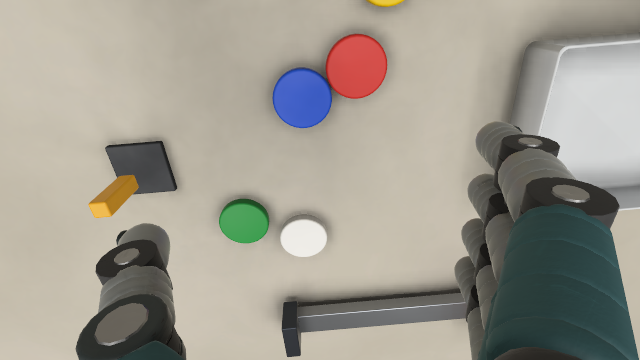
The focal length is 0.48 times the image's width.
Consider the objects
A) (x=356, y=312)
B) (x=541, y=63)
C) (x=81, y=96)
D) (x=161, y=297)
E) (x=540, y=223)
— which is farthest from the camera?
(x=356, y=312)

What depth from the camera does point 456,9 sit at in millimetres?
300

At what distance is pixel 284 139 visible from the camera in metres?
0.352

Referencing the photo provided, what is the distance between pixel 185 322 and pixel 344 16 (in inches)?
18.42

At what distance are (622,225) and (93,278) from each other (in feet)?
2.359

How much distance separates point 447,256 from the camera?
0.442m

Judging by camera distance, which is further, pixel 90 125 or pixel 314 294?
pixel 314 294

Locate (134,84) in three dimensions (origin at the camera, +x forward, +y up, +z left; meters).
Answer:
(0.318, 0.095, 0.185)

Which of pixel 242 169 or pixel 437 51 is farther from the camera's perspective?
pixel 242 169

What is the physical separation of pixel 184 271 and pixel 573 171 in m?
0.510

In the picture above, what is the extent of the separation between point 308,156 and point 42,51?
10.76 inches

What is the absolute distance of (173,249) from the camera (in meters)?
0.415

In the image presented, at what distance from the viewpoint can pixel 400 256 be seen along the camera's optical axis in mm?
438

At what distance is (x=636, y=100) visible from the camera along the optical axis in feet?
1.131

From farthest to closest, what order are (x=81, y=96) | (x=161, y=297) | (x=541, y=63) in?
(x=81, y=96) → (x=541, y=63) → (x=161, y=297)

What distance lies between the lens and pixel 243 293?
1.499ft

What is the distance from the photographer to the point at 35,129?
13.16 inches

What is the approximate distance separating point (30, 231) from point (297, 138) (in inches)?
13.85

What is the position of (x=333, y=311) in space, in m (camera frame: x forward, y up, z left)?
(0.448, -0.185, -0.019)

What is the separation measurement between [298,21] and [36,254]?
43.6cm

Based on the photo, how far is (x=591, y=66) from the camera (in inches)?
12.83

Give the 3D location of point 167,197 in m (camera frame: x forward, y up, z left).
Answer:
(0.379, -0.021, 0.181)

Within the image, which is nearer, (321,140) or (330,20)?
(330,20)
